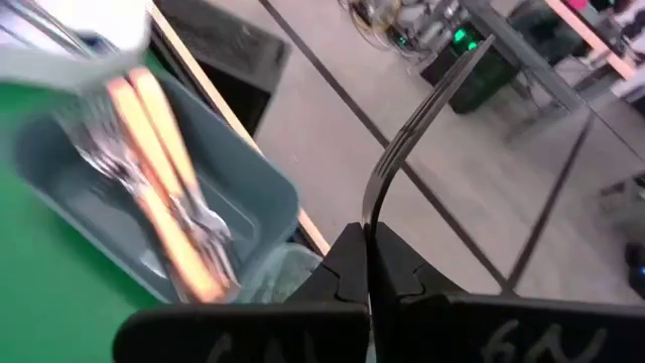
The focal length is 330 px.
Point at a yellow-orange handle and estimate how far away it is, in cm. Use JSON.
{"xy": [146, 86], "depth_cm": 30.1}
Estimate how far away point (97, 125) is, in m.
0.283
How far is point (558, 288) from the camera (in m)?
1.943
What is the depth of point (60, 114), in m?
0.270
